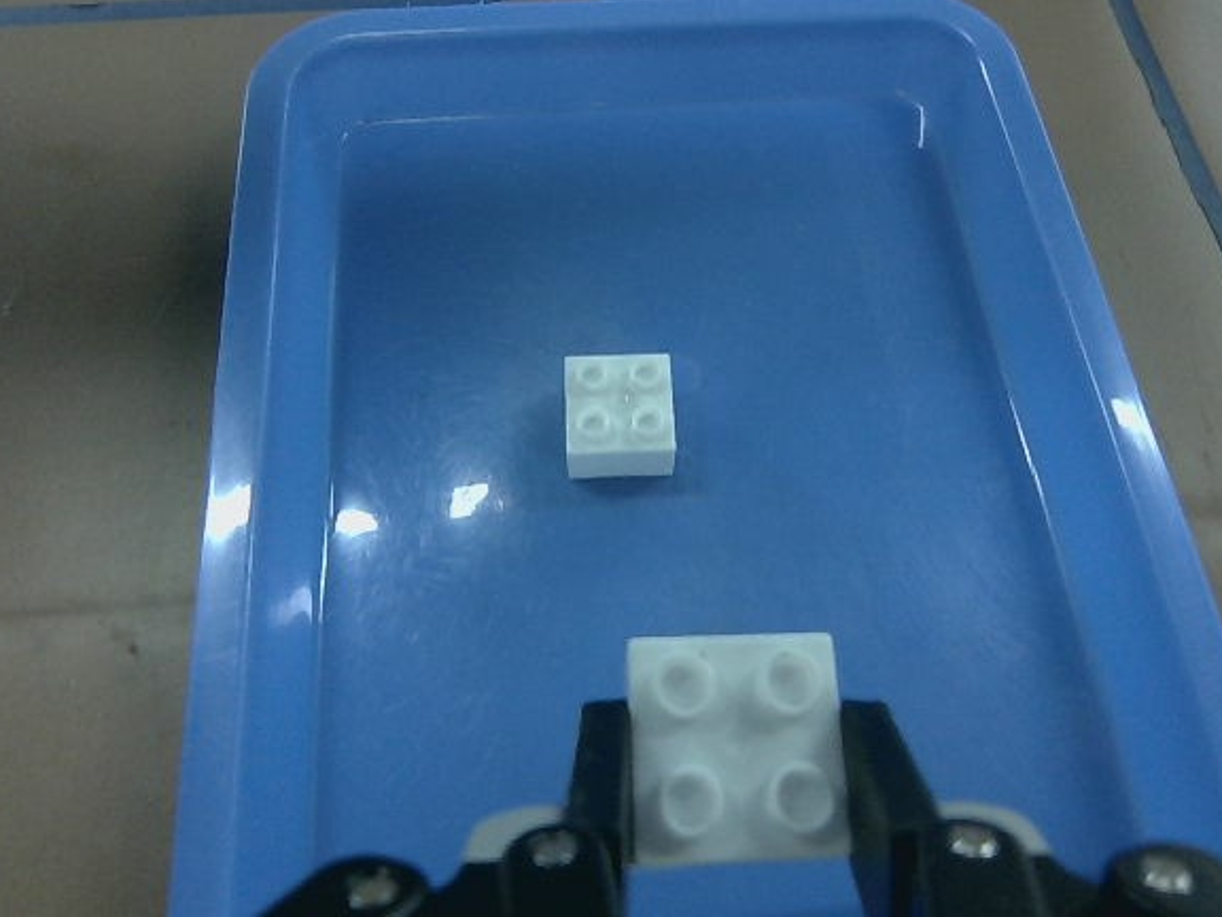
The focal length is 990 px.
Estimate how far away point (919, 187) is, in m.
0.358
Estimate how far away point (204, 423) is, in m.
0.305
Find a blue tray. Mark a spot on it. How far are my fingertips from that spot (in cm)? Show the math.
Where the fingertips would meet: at (734, 763), depth ≈ 16.0 cm
Blue tray: at (796, 194), depth ≈ 35.5 cm
Ahead = object depth − fingertip depth = 35.5 − 16.0 = 19.5 cm
Right of the fingertips ≈ 3.7 cm
Down from the fingertips ≈ -13.4 cm
Straight-line distance = √(ahead² + right² + down²) = √(19.5² + 3.7² + (-13.4)²) = 23.9 cm
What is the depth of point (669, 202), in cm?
35.1
